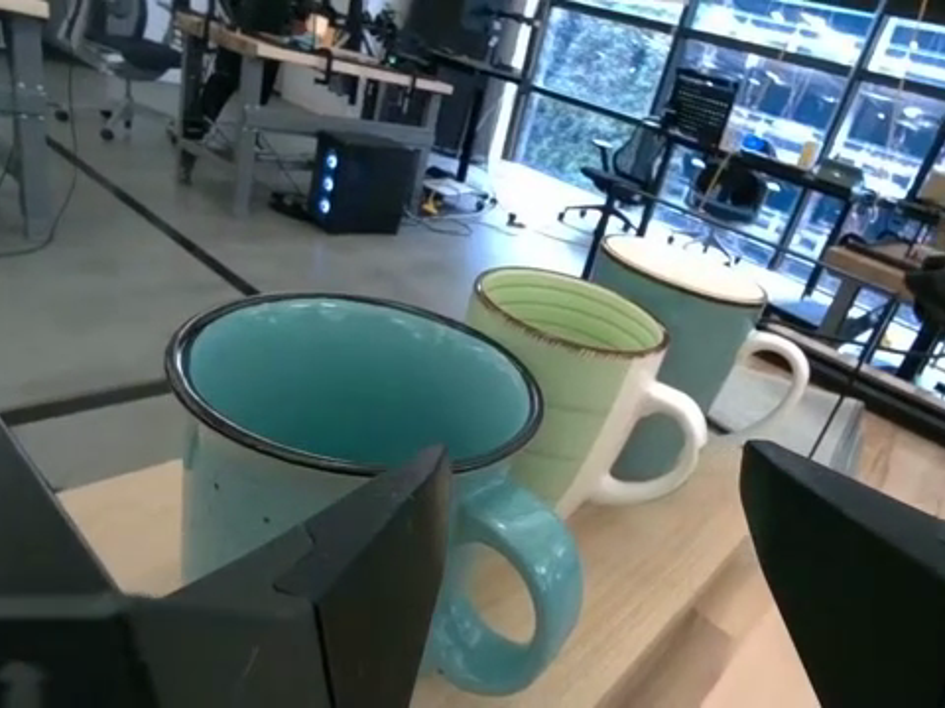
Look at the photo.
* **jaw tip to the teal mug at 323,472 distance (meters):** 0.075
